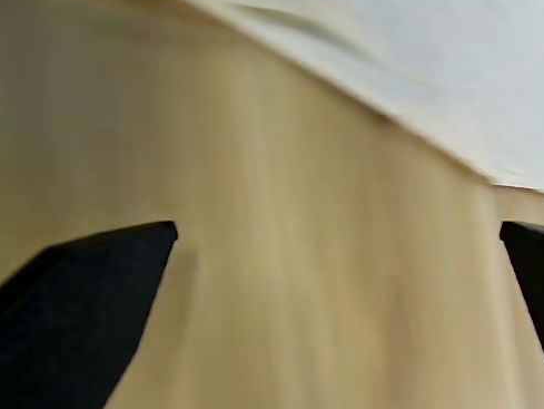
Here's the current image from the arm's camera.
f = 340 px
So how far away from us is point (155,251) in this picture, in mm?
Approximately 92 mm.
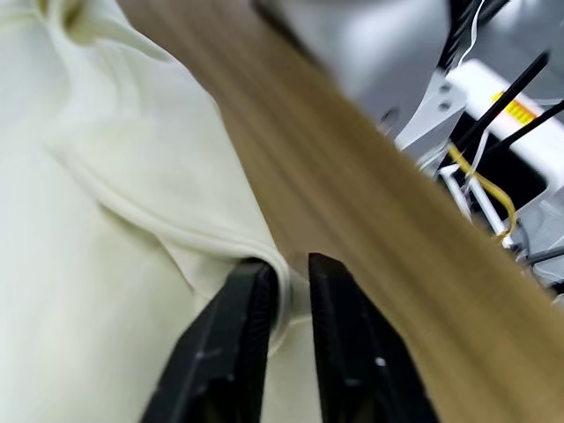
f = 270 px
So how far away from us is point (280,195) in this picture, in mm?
Approximately 109 mm.
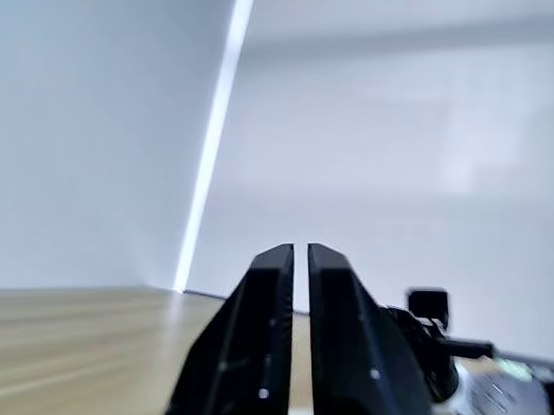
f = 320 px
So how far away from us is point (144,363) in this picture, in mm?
Approximately 439 mm.
